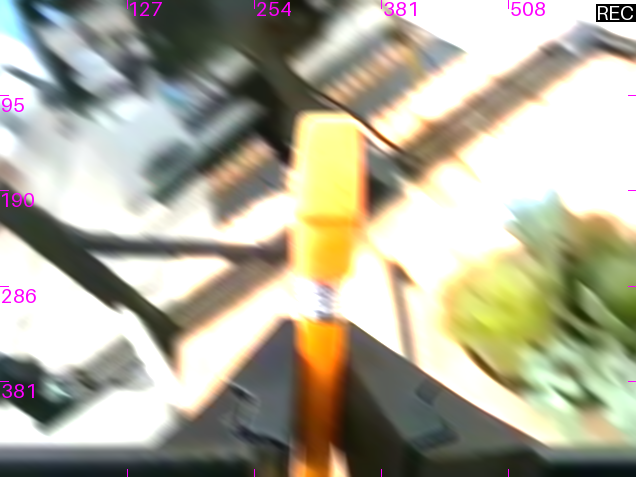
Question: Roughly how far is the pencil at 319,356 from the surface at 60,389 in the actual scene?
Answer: around 0.868 meters

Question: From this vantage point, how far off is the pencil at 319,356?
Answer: around 0.089 meters

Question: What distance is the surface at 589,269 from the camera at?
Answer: around 0.251 meters

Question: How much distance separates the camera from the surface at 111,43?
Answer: around 0.208 meters

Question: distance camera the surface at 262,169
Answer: around 1.069 meters

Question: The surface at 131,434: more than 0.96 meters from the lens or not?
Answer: yes

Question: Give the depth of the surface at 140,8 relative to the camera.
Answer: around 0.201 meters

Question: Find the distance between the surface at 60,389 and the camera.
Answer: around 0.810 meters

